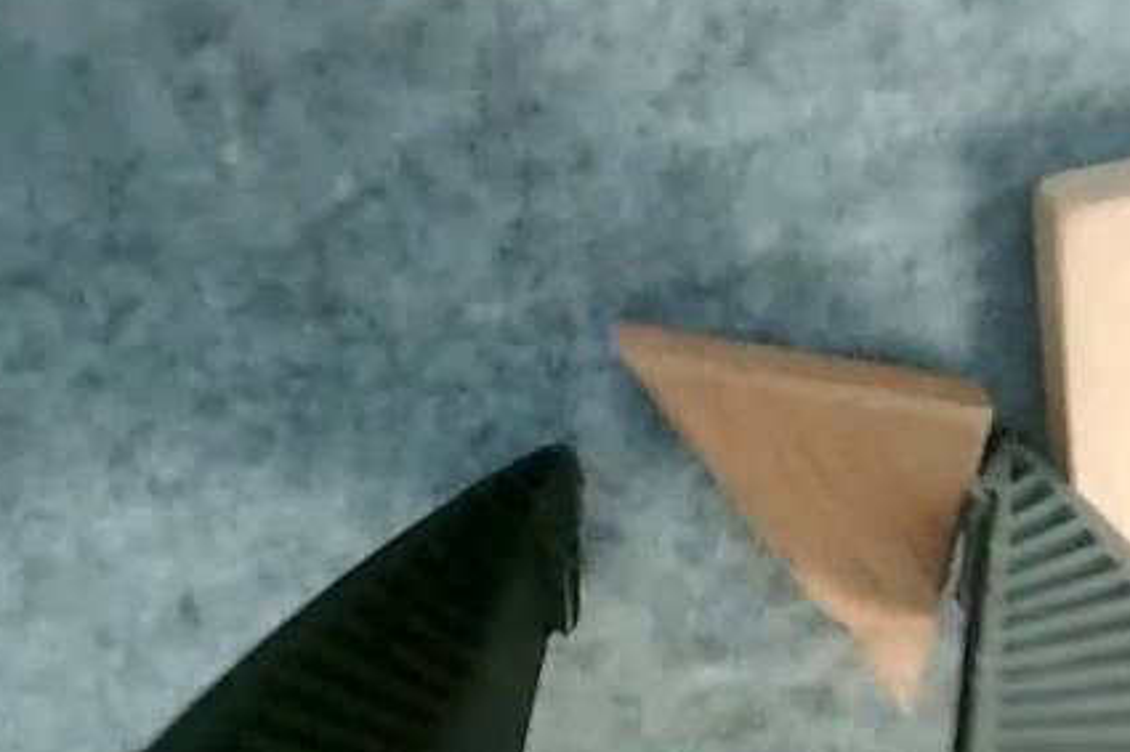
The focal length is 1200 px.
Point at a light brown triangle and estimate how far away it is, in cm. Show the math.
Pixel: (846, 461)
Edge pixels: (751, 521), (933, 375)
Size in the image = √((933 - 751)² + (521 - 375)²) = 233 px
Physical size ≈ 2.3 cm
Depth = focal length × physical size / size in the image = 1200 × 2.3 / 233 = 11.8 cm
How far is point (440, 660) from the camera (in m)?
0.10
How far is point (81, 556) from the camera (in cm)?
12.9
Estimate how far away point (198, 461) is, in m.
0.12
